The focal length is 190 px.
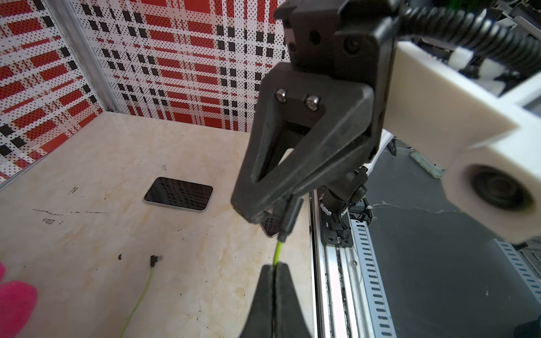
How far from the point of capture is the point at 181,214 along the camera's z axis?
0.44m

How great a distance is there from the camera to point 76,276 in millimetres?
338

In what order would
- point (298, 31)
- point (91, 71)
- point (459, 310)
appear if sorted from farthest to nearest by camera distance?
1. point (91, 71)
2. point (459, 310)
3. point (298, 31)

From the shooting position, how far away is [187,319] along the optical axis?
0.32m

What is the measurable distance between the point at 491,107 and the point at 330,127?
60mm

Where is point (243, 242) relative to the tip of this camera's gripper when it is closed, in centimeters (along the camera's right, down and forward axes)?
(-6.5, 10.3, 31.6)

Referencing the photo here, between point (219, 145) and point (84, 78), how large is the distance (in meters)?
0.48

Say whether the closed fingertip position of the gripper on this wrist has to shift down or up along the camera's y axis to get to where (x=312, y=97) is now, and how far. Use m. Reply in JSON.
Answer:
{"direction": "up", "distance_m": 0.083}

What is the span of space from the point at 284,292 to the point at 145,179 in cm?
53.6

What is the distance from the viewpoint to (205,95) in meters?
0.66

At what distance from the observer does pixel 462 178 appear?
0.08 metres

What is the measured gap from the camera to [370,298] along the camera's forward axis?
14.31 inches

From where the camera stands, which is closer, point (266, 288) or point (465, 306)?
point (266, 288)

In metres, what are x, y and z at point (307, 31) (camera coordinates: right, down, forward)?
(0.017, -0.063, 0.094)

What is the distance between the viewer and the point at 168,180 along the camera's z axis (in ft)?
1.60

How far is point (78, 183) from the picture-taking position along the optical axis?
46.2 centimetres

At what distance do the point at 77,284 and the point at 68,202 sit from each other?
0.631 feet

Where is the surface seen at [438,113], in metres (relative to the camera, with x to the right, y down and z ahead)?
(0.078, -0.024, 0.090)

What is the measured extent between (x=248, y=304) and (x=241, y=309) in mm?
14

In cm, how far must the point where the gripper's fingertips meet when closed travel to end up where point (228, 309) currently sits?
30.8

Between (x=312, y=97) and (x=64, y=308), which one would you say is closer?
(x=312, y=97)

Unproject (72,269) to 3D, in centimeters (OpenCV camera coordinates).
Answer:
(-36.5, 17.4, 34.5)

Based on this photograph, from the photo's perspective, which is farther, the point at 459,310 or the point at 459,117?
the point at 459,310

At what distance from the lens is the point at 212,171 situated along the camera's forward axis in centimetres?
53.4

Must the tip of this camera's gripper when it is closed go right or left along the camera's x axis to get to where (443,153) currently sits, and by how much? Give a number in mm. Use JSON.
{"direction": "right", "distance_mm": 86}

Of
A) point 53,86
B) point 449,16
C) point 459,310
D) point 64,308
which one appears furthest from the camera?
point 53,86

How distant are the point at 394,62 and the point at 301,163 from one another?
0.222ft
